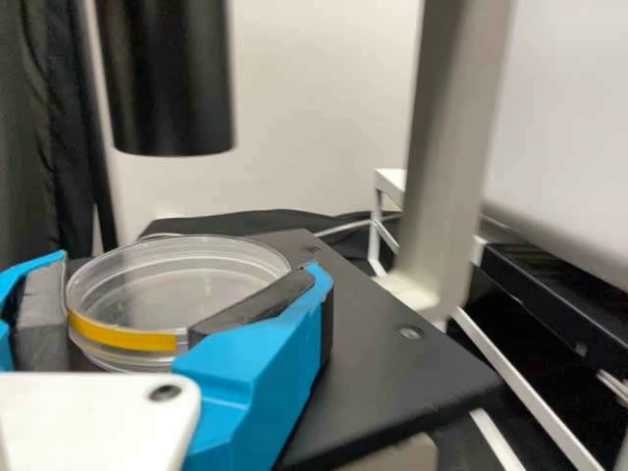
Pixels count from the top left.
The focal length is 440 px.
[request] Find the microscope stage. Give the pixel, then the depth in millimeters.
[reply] (392, 379), 163 mm
